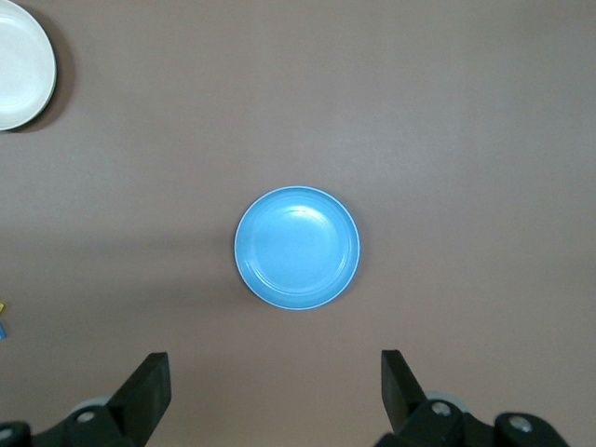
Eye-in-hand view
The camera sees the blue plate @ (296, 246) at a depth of 585 mm.
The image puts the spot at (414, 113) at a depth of 567 mm.
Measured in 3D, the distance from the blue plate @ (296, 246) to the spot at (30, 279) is 455 mm.
